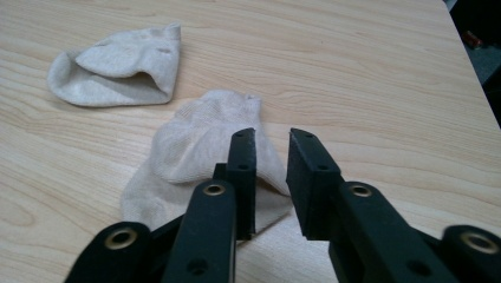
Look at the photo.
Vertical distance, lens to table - 13.8 cm
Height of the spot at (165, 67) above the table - 1.9 cm
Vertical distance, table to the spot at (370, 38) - 0.0 cm
